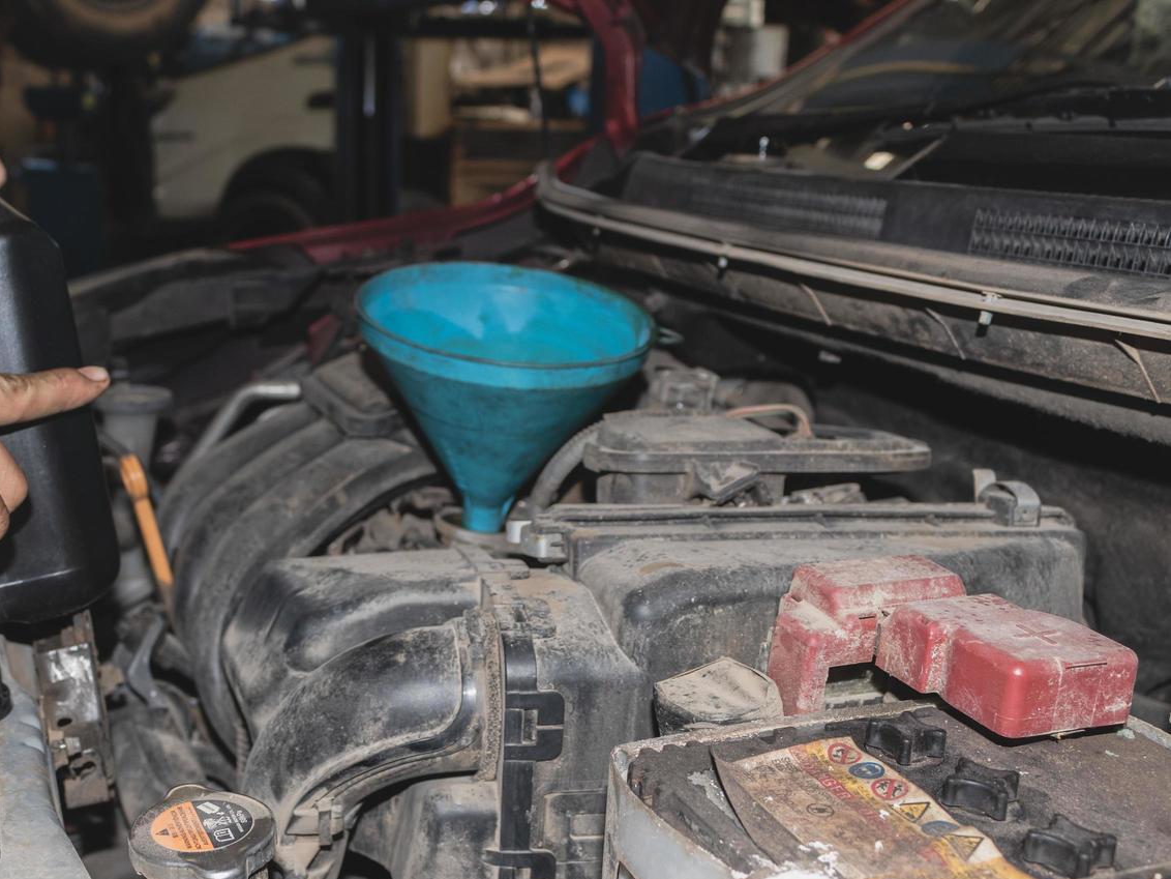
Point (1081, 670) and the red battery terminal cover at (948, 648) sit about 4.5 centimetres from each other.
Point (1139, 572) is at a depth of 77.9 centimetres.
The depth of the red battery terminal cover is 59.8 centimetres.
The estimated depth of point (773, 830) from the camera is 55.2 centimetres.
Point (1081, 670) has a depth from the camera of 57.5 centimetres.
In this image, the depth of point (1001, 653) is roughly 57.8 centimetres.
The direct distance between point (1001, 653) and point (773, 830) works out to 10.6 centimetres.
